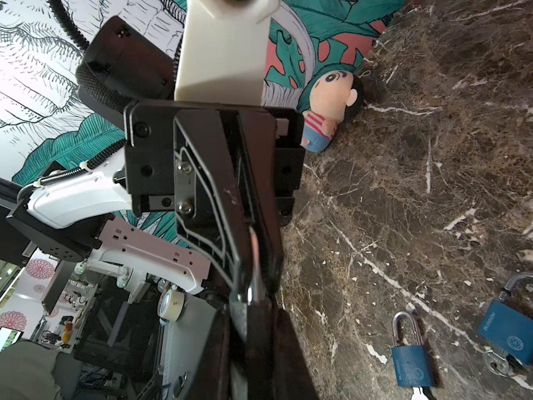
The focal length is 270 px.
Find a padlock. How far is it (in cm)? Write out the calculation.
Location: (410, 356)
Edge pixels: (391, 353), (424, 347)
Span in the image = √((424 - 391)² + (353 - 347)²) = 34 px
Actual span ≈ 3.5 cm
Depth = focal length · actual span / span in the image = 270 · 3.5 / 34 = 27.8 cm
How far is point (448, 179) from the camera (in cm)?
35.5
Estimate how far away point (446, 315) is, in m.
0.29
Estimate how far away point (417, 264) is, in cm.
34.0
